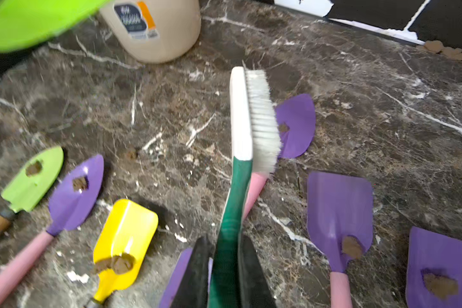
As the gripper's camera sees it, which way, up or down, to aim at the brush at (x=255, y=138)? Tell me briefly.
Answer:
Shift up, then it points at the brush at (x=255, y=138).
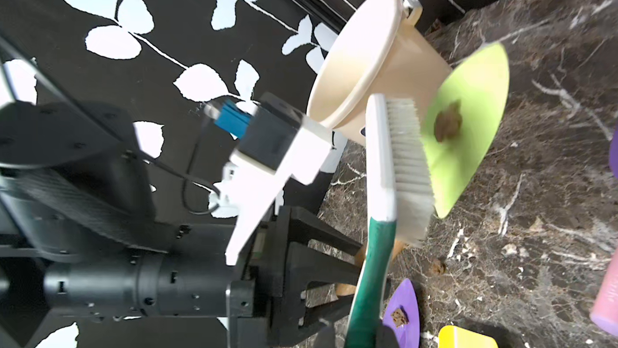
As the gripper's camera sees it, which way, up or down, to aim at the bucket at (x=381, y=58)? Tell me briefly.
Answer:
Shift up, then it points at the bucket at (x=381, y=58).
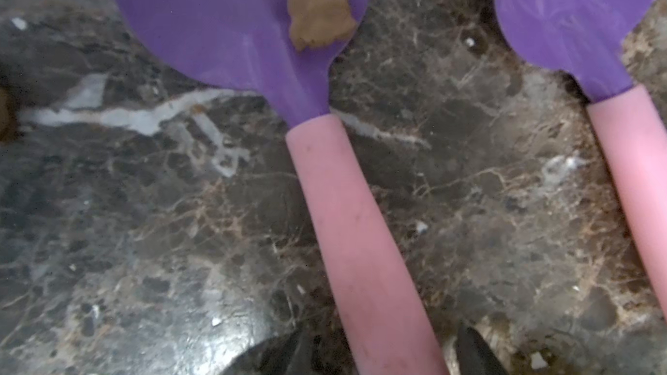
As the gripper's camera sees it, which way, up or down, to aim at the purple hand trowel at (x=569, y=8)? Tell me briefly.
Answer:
Shift up, then it points at the purple hand trowel at (x=569, y=8).
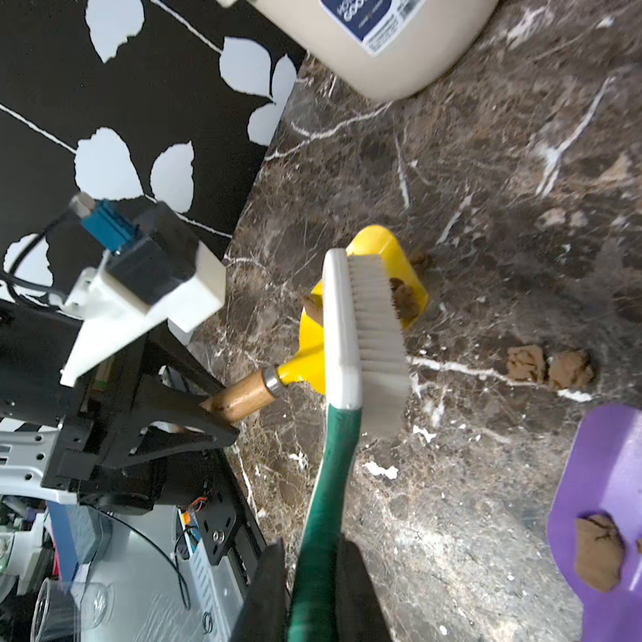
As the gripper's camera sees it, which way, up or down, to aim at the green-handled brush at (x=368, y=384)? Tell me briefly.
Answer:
Shift up, then it points at the green-handled brush at (x=368, y=384).
